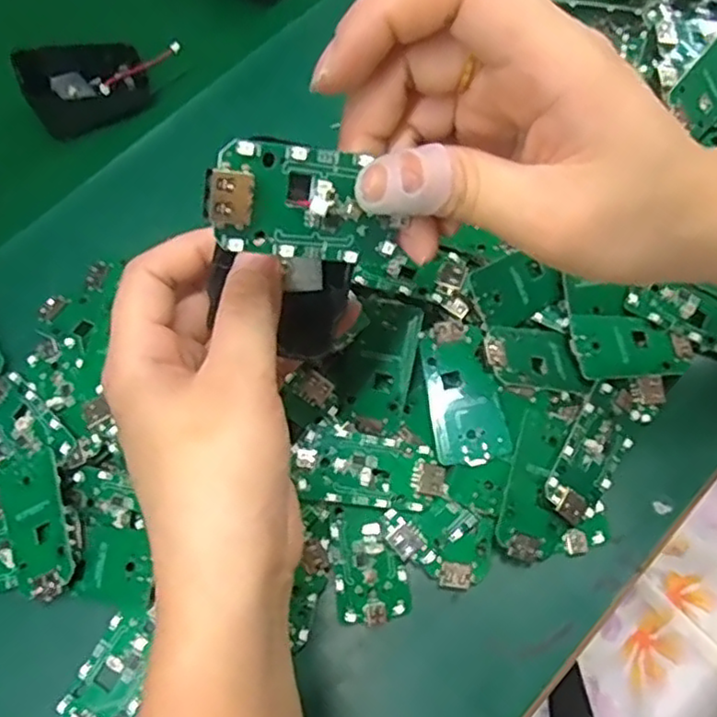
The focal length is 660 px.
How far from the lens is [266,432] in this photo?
19.4 cm

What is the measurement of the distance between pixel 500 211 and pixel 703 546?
0.815 feet

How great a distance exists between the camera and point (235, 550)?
0.600ft

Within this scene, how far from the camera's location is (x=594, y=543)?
292mm

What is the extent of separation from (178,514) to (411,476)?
0.131 m

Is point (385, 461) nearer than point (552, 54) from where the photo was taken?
No

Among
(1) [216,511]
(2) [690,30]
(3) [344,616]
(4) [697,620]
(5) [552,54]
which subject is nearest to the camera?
(5) [552,54]

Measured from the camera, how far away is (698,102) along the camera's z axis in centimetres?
34.1

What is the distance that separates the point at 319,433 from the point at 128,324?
4.28 inches

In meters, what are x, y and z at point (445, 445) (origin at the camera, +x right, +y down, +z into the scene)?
(0.038, 0.038, 0.290)

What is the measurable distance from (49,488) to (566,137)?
0.255 m

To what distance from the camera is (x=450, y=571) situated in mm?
287

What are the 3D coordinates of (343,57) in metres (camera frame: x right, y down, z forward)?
(-0.004, -0.076, 0.168)

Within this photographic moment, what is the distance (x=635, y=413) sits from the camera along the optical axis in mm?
307

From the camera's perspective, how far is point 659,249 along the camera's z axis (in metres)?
0.184

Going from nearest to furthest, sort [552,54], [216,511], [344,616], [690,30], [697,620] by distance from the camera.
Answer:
[552,54] < [216,511] < [344,616] < [697,620] < [690,30]

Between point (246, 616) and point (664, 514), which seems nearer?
point (246, 616)

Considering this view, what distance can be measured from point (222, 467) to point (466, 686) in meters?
0.164

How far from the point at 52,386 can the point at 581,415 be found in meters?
0.246

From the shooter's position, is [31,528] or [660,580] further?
[660,580]

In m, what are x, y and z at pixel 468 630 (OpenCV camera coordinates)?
(0.047, 0.116, 0.284)

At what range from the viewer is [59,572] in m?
0.281

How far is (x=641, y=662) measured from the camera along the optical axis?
0.319 meters
